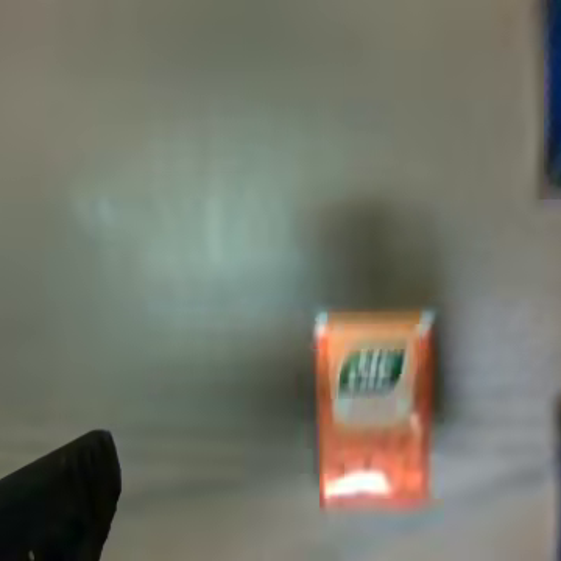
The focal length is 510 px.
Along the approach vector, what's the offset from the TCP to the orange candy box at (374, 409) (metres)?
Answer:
About 0.053 m.
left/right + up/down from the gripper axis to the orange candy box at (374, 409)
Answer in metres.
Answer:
Right: 0.009 m, down: 0.030 m.
